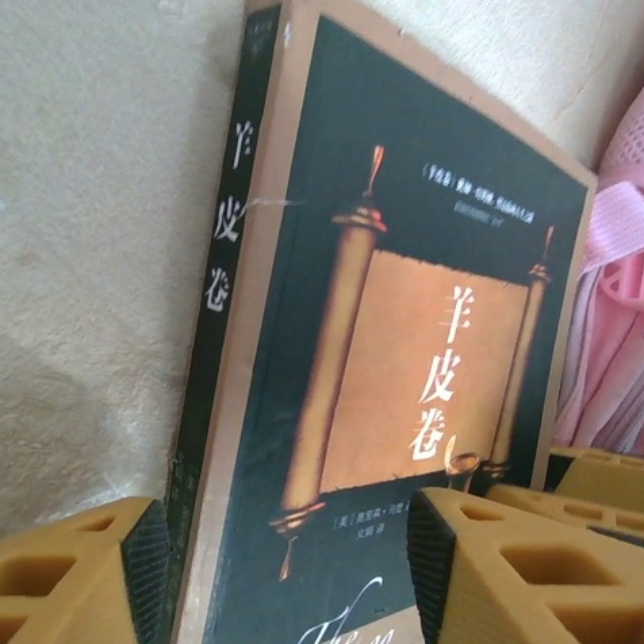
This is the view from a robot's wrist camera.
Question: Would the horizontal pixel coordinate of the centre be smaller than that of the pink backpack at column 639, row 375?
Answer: yes

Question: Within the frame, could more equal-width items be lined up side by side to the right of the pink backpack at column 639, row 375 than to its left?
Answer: no

